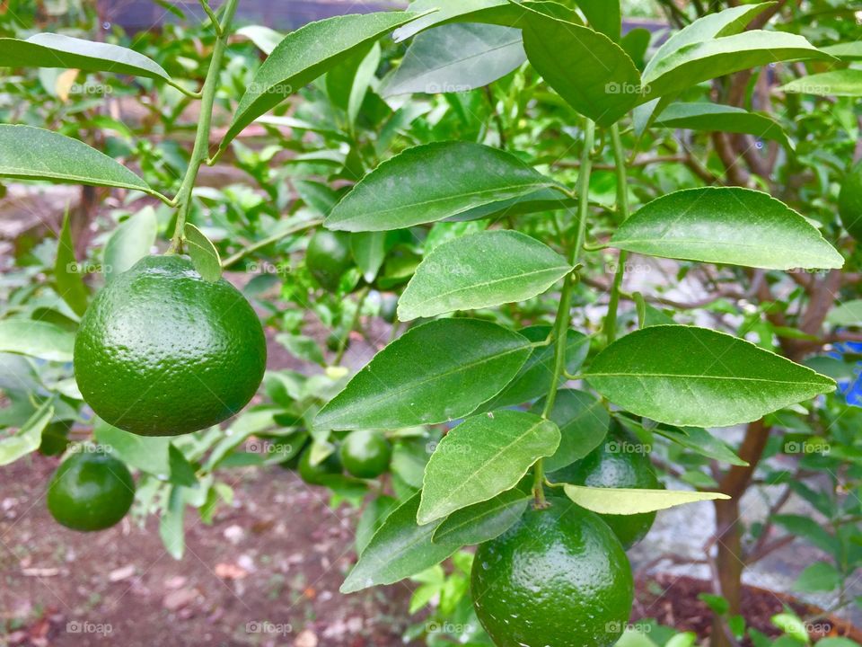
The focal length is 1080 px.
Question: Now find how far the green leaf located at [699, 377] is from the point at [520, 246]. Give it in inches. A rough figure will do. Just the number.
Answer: 2

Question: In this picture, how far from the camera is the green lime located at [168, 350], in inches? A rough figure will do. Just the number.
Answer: 12

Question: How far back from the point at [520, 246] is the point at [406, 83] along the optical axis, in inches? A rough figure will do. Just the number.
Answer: 2

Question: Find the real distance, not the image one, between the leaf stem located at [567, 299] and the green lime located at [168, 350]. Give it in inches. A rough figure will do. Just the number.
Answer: 4

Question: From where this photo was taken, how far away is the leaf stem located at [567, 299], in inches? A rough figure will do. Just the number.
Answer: 12

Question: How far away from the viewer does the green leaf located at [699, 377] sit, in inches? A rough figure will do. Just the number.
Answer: 11

